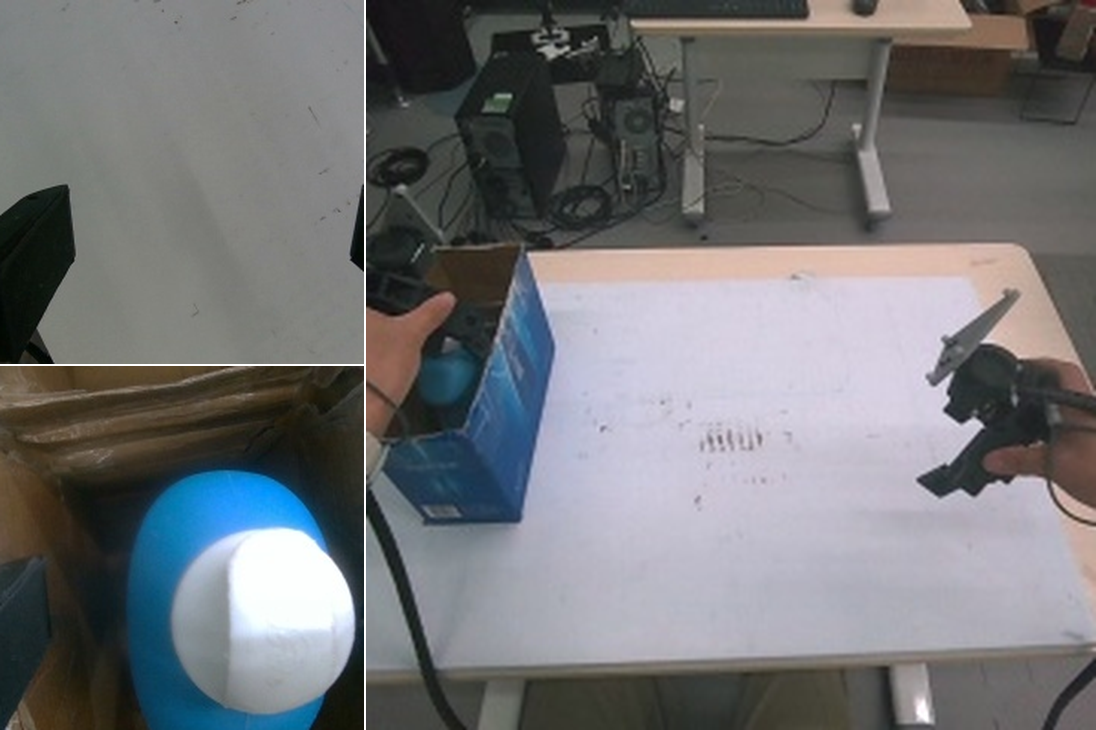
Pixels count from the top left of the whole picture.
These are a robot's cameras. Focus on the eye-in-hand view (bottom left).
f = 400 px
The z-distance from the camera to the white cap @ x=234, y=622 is 0.063 meters.
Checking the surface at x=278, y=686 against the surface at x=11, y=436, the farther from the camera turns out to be the surface at x=11, y=436.
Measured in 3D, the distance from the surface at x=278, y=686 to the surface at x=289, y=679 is 0.002 meters.
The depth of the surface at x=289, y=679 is 0.065 meters.
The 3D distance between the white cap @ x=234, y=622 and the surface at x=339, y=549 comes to 0.071 meters.
